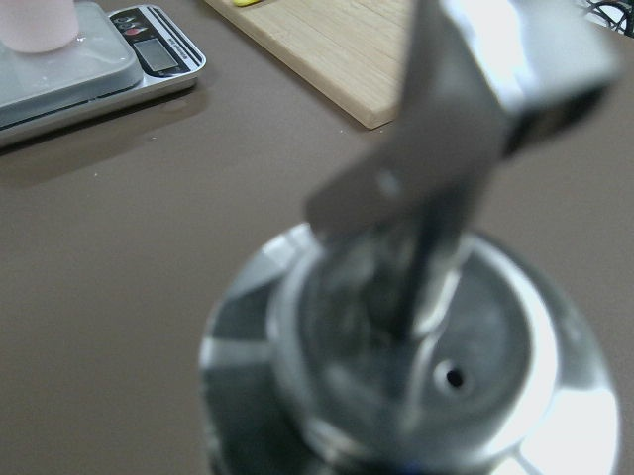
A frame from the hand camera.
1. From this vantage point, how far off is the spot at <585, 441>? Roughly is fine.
Approximately 10 centimeters.
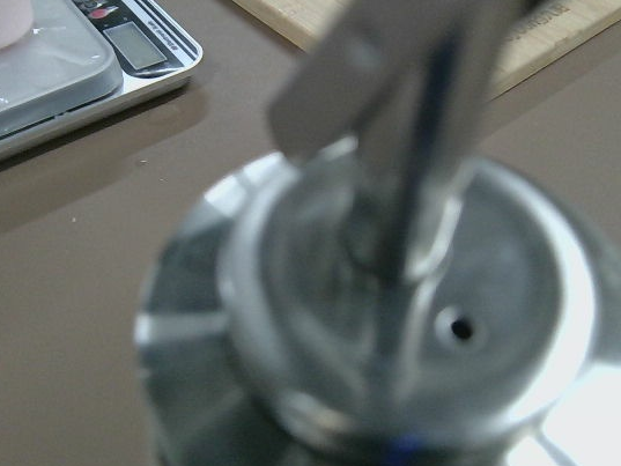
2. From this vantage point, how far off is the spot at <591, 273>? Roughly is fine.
Approximately 11 centimeters.
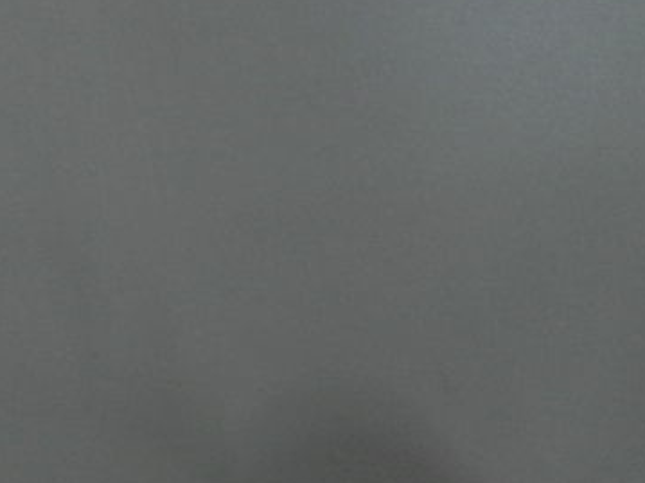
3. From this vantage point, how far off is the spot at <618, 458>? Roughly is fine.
Approximately 25 centimeters.
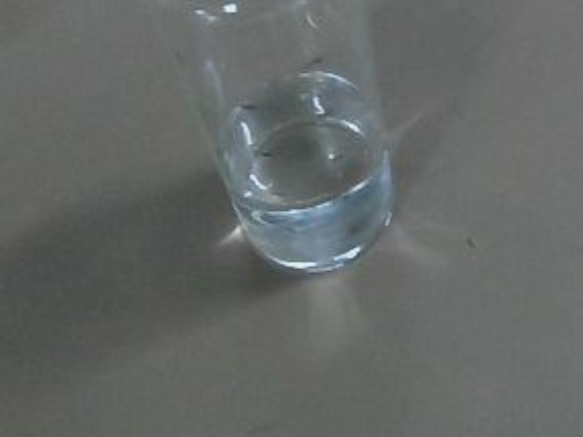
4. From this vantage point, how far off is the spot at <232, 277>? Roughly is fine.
Approximately 36 centimeters.
